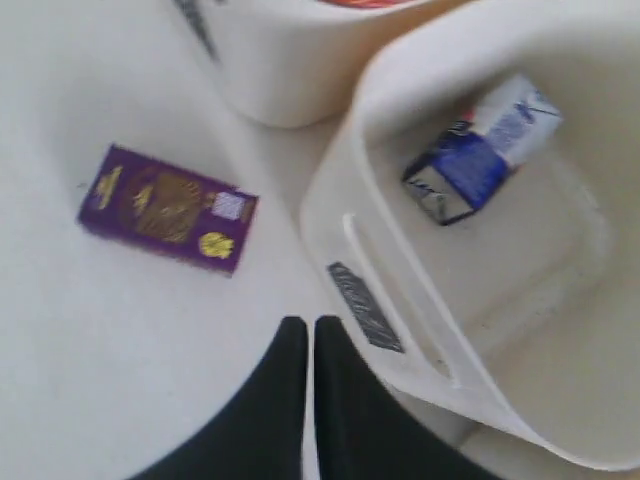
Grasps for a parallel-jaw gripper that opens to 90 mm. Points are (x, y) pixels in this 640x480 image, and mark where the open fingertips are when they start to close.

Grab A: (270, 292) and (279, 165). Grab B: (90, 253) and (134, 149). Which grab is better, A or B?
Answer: B

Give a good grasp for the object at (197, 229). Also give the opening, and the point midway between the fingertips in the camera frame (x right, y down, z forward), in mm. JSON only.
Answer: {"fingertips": [[151, 276], [194, 165]], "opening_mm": 71, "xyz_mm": [-85, 0, 291]}

